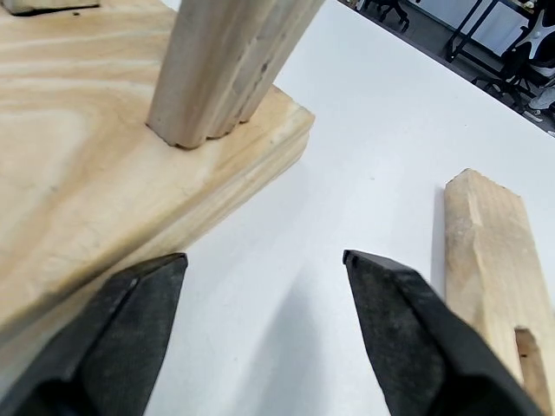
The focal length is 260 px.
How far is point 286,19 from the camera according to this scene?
0.293 feet

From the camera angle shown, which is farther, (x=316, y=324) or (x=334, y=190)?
(x=334, y=190)

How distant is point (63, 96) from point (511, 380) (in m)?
0.156

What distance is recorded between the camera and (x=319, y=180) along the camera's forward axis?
16.9cm

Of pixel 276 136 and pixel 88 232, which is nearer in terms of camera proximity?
pixel 88 232

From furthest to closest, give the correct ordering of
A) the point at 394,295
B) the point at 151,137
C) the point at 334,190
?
the point at 334,190, the point at 151,137, the point at 394,295

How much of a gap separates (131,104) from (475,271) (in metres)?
0.183

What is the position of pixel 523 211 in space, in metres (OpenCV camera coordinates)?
(0.173, -0.014, 0.182)

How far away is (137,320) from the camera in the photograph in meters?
0.067

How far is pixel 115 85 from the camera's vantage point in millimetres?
112

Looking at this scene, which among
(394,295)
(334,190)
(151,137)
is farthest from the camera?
(334,190)

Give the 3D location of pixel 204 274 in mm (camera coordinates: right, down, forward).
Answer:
(-29, 18, 113)

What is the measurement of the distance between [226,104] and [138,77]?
53 mm

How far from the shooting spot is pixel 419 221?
176mm

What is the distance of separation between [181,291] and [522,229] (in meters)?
0.210

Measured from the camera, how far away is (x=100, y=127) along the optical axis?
9.7 cm

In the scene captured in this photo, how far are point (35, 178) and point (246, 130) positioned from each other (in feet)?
0.266

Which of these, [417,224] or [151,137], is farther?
[417,224]

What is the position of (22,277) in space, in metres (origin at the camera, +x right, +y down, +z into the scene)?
(-0.063, 0.012, 0.066)

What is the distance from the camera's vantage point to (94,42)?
0.410 ft

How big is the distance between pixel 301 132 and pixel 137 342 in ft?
0.400

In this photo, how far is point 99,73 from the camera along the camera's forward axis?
11.3cm

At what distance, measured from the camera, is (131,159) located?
0.308 feet
